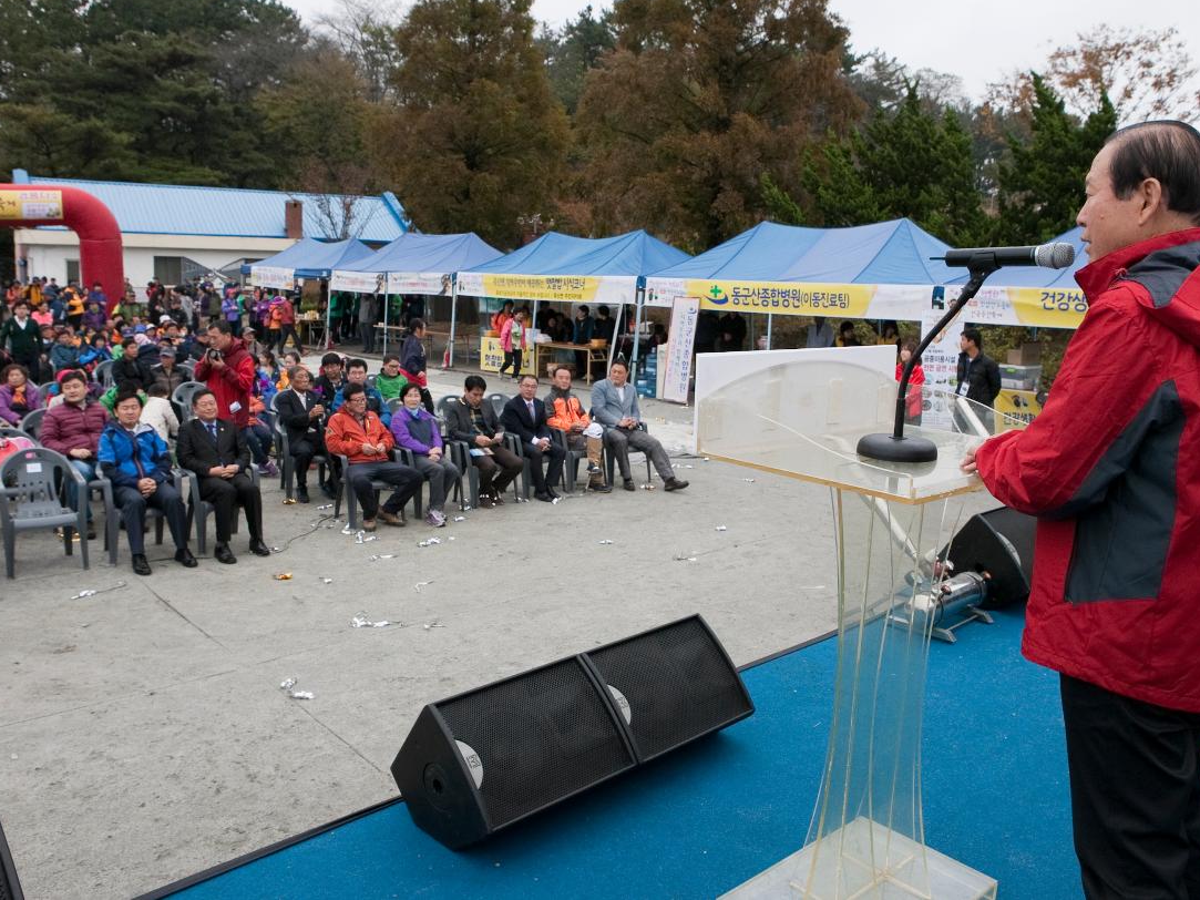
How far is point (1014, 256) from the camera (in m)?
2.098
